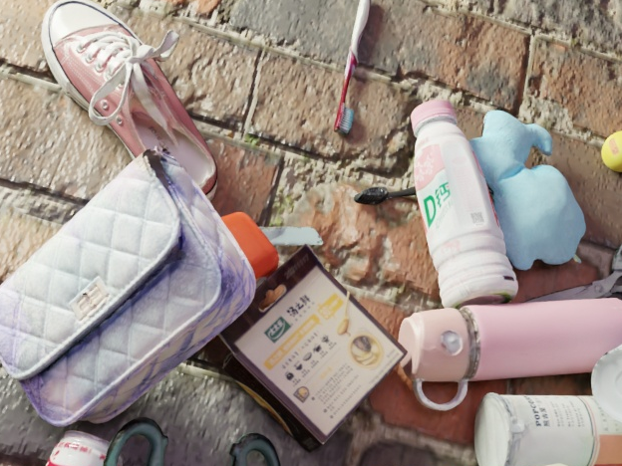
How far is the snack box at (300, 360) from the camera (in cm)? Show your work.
Edge pixels: (257, 285), (367, 395)
Actual size ~ 12.7 cm
Size in the image = sqrt((367 - 257)**2 + (395 - 285)**2) = 156 px
Focal length ~ 910 px
Distance from the camera = focal length * actual size / size in the image = 910 * 12.7 / 156 = 74.1 cm
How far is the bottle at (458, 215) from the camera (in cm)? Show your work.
Edge pixels: (434, 98), (483, 303)
Actual size ~ 19.0 cm
Size in the image = sqrt((483 - 434)**2 + (303 - 98)**2) = 211 px
Distance from the camera = focal length * actual size / size in the image = 910 * 19.0 / 211 = 81.9 cm
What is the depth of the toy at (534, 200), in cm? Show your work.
Edge pixels: (504, 111), (555, 265)
Actual size ~ 15.4 cm
Size in the image = sqrt((555 - 504)**2 + (265 - 111)**2) = 162 px
Distance from the camera = focal length * actual size / size in the image = 910 * 15.4 / 162 = 86.5 cm
